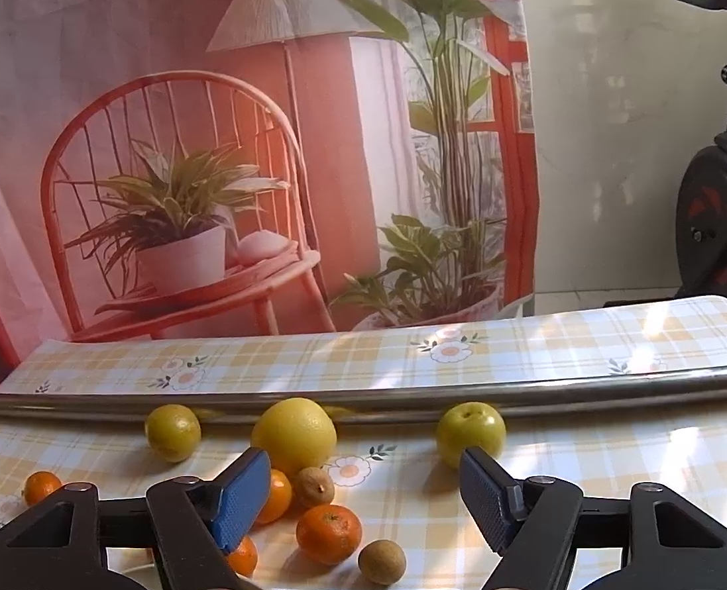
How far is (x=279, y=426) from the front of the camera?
12.68 inches

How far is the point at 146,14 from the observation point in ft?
1.834

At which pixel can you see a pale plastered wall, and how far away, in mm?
[607, 143], 1225 mm

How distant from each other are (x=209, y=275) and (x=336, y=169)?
263 millimetres

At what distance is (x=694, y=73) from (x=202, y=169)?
1.303 metres

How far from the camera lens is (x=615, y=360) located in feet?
1.297

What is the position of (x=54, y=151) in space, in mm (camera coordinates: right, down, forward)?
(-427, -209, 571)

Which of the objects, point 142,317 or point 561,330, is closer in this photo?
point 561,330

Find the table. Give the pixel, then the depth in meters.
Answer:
(620, 342), 0.420 meters

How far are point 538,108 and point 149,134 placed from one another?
3.269ft

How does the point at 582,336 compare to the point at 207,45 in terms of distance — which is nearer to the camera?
the point at 582,336

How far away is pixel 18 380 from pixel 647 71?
154.5 centimetres

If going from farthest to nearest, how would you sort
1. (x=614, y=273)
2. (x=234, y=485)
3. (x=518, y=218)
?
1. (x=614, y=273)
2. (x=518, y=218)
3. (x=234, y=485)

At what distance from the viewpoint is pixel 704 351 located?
37.8cm

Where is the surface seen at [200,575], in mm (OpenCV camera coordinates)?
(-23, 38, 58)

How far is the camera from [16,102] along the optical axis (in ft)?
1.700

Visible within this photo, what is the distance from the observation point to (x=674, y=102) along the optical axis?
1.123 meters

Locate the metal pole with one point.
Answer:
(321, 398)

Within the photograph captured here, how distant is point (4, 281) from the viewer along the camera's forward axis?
0.594 m

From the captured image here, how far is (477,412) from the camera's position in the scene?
0.310 metres
